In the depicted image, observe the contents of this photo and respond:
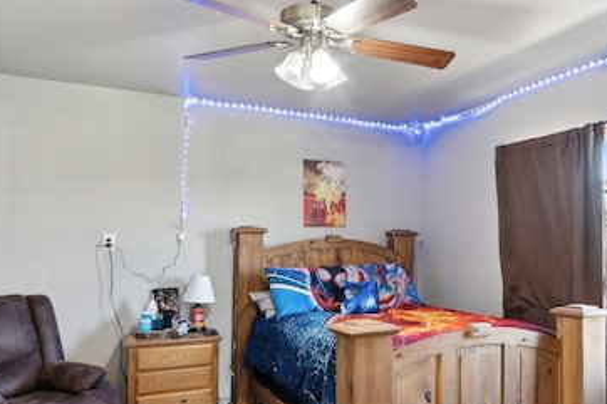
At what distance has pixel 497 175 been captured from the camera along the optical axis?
356 cm

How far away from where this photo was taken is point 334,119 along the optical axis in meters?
4.45

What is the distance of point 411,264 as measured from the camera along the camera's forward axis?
14.5ft

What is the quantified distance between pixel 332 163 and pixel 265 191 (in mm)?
641

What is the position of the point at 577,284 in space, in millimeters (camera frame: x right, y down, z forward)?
(1652, 492, 2829)

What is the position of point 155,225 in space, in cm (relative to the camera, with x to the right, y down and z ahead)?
(-106, 18, 393)

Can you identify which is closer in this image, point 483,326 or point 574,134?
point 483,326

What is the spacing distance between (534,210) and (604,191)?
466 millimetres

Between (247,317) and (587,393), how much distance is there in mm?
2415

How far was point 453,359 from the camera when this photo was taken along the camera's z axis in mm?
2324

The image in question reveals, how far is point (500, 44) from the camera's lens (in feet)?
9.09

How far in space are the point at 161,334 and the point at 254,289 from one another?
726 mm

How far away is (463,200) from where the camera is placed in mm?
4050

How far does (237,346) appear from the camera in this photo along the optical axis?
391cm

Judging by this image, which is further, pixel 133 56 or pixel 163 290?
pixel 163 290

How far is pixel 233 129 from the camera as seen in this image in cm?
416

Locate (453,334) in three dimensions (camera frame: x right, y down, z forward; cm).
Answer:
(73, 64, 235)

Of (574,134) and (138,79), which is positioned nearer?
(574,134)

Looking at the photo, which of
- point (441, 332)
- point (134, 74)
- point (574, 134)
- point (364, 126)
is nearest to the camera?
point (441, 332)

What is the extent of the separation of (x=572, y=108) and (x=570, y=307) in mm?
1307

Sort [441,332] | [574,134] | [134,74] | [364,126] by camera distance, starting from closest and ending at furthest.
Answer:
[441,332] < [574,134] < [134,74] < [364,126]

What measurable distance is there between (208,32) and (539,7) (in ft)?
5.45

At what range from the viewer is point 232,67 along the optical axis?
3.35 m
